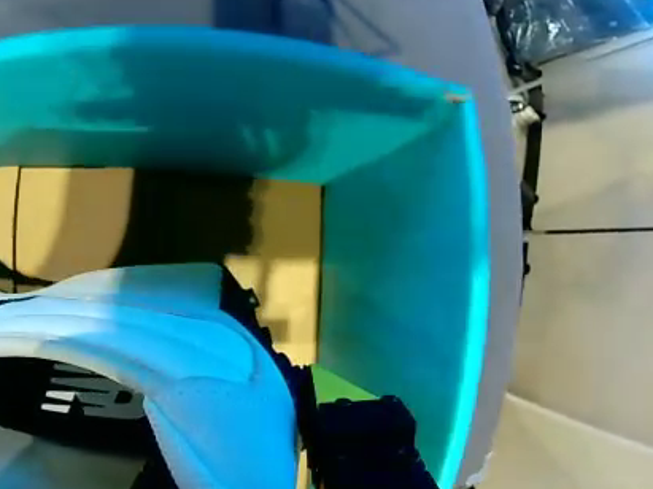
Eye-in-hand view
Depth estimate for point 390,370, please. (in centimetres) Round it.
15 centimetres.

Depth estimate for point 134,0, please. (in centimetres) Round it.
18 centimetres.

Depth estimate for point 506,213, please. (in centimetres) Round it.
31 centimetres.

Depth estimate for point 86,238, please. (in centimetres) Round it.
17 centimetres.

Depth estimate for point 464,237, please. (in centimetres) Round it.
11 centimetres.

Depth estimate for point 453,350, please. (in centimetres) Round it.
11 centimetres.

